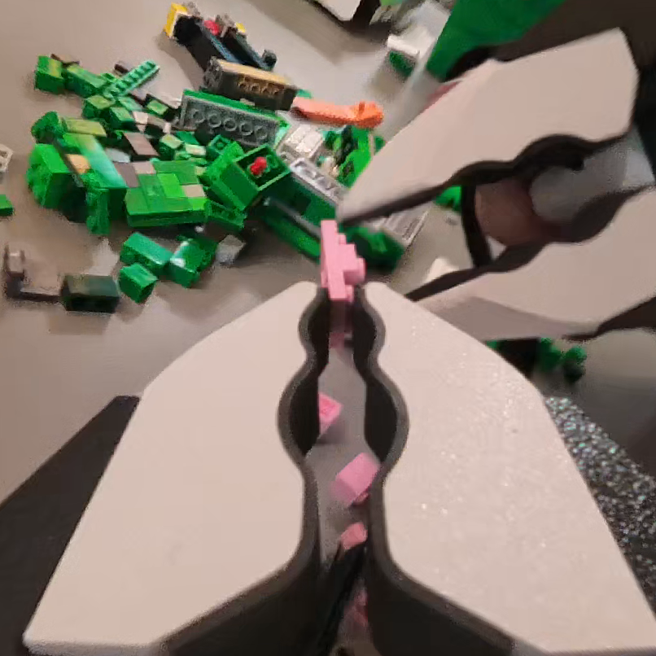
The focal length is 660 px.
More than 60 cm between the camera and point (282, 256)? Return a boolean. false
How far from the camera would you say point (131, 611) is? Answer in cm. 6.7 cm
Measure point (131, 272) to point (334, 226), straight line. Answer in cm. 10.9 cm
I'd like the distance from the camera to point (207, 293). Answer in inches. 10.0 in
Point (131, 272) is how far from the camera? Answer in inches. 9.1 in
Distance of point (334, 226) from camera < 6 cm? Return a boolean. false
